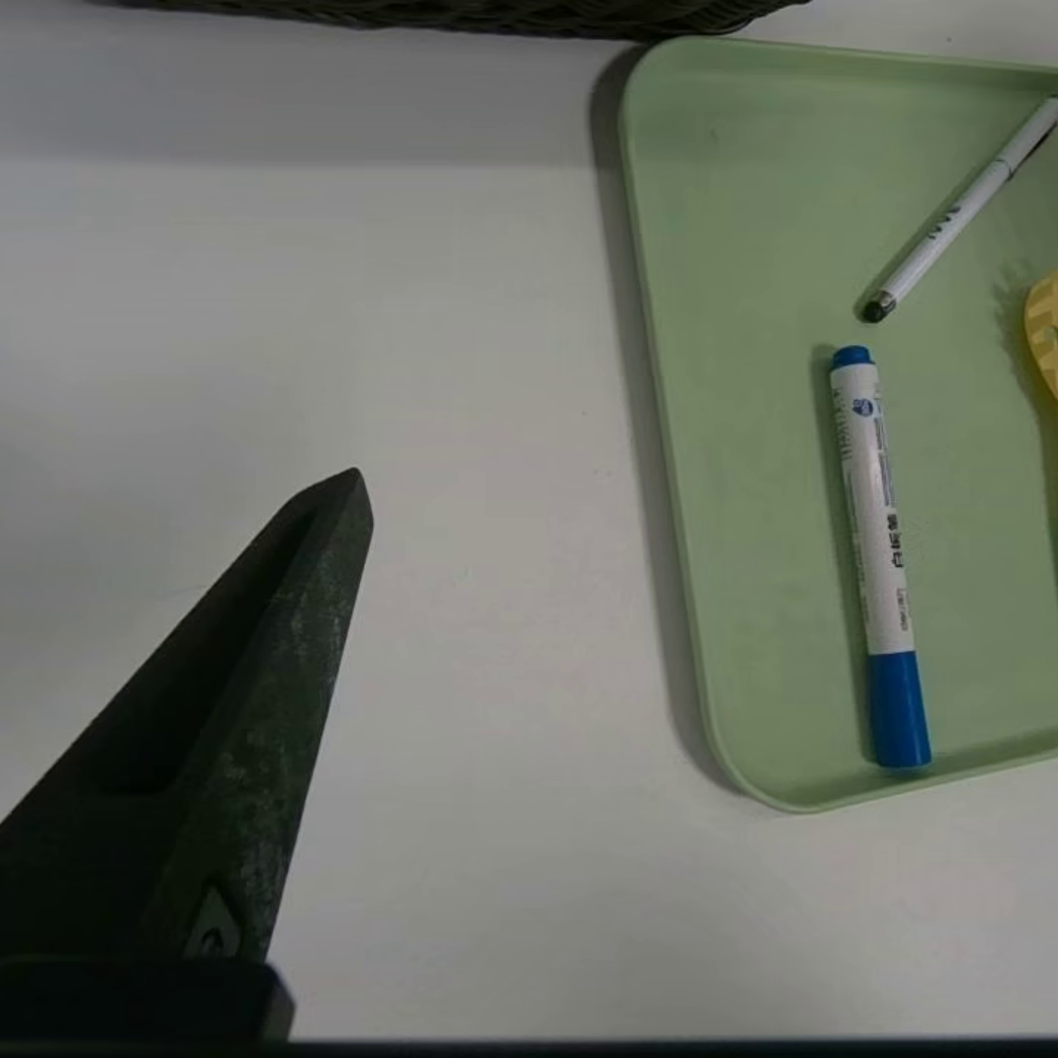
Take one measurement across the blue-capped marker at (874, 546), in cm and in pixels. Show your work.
True span ≈ 14.4 cm
Endpoints: (847, 347), (904, 767)
Apparent span = √((904 - 847)² + (767 - 347)²) = 424 px
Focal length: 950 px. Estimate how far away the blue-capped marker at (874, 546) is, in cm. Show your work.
Depth = focal length × true span / apparent span = 950 × 14.4 / 424 = 32.3 cm
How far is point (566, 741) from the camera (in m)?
0.29
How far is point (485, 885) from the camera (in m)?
0.28
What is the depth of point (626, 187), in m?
0.32
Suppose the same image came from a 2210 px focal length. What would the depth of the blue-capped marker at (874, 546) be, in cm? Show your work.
Depth = focal length × true span / apparent span = 2210 × 14.4 / 424 = 75.1 cm
